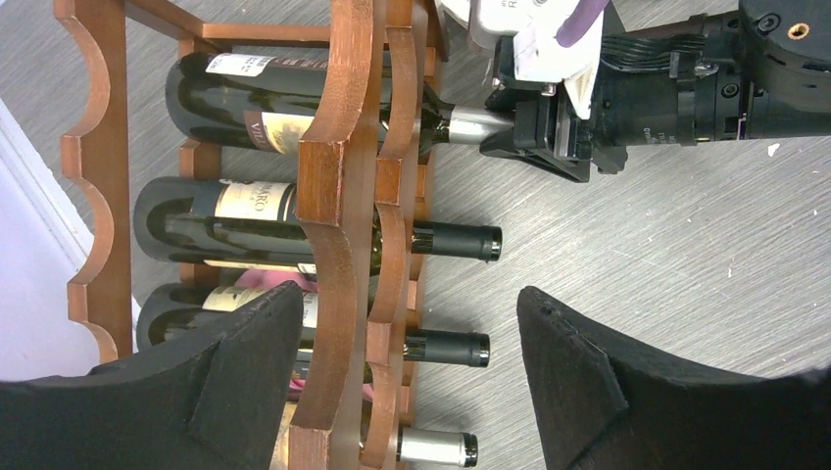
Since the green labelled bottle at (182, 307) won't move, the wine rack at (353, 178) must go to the left in the image to meet it.
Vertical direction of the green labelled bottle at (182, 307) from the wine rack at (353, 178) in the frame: down
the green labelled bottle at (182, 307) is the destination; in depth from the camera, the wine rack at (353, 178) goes farther
